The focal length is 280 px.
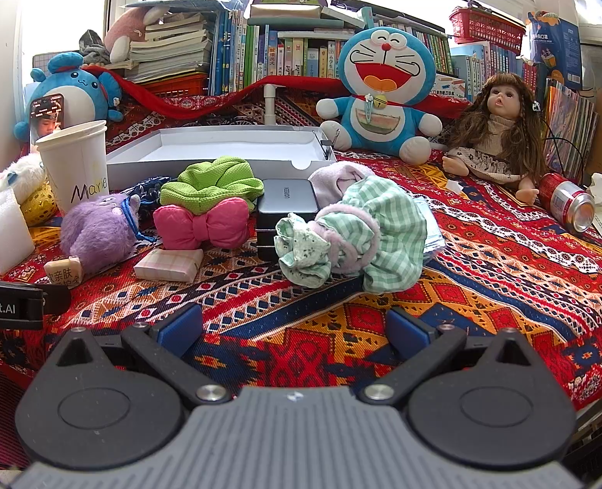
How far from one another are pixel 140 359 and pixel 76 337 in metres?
0.03

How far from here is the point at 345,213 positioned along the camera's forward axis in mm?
165

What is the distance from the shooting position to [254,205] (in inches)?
7.95

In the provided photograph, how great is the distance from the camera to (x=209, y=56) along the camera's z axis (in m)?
0.52

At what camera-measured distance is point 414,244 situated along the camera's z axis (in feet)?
0.57

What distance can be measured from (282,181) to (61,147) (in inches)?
7.74

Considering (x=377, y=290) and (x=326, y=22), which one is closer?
(x=377, y=290)

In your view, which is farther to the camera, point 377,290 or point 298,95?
point 298,95

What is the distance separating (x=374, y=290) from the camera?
0.17 m

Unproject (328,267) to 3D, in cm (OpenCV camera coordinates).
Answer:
(1.5, 1.3, 16.0)

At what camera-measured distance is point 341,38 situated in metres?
0.52

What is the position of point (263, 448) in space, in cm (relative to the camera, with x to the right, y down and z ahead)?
(-0.6, 3.6, 4.1)

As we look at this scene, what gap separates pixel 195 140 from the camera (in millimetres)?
475

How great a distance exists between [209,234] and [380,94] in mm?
392

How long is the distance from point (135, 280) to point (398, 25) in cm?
74.3

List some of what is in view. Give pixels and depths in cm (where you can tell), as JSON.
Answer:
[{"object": "red can", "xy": [566, 201]}, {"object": "smooth dark box", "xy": [286, 201], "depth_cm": 19.8}, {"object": "patterned woven tablecloth", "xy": [473, 264], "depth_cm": 20.9}, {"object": "blue cat plush", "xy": [381, 91], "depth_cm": 41.7}, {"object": "knitted green cloth", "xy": [210, 183]}, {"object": "padded pink bow", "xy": [201, 222], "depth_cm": 17.5}]

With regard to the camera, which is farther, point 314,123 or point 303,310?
point 314,123

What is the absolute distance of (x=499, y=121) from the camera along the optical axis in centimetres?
39.2
